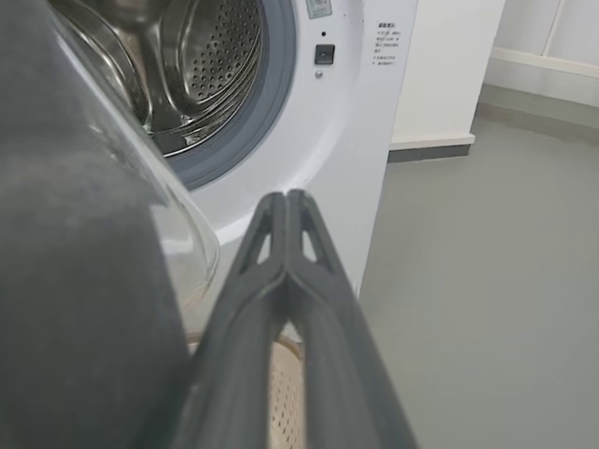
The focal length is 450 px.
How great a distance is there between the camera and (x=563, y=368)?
75.7 centimetres

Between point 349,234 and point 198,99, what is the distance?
1.458ft

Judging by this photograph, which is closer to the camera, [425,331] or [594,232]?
[425,331]

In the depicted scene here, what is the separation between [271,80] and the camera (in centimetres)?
47.8

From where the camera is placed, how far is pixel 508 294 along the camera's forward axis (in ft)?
2.938

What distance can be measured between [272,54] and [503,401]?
61.2cm

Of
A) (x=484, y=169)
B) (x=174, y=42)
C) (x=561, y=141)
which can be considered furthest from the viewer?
(x=561, y=141)

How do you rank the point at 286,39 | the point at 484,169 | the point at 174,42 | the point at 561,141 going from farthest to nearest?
the point at 561,141
the point at 484,169
the point at 174,42
the point at 286,39

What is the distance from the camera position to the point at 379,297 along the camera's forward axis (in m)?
0.866

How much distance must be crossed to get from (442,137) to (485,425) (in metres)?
0.873

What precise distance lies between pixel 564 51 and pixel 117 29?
5.599 feet

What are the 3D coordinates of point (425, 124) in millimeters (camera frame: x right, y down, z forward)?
(367, -290, 1279)

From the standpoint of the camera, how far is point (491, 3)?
3.685ft

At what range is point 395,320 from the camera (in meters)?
0.821

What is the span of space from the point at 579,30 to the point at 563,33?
56 mm

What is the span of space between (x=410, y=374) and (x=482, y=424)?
4.71 inches

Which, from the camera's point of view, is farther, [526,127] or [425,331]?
[526,127]

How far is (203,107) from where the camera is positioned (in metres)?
0.870

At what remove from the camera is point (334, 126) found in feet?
1.716

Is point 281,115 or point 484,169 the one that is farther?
point 484,169

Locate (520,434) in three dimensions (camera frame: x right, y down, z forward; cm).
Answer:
(31.4, 29.9, 65.9)

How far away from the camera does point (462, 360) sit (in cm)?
76.1

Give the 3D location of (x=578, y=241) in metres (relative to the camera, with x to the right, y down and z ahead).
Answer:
(0.658, 0.040, 1.055)
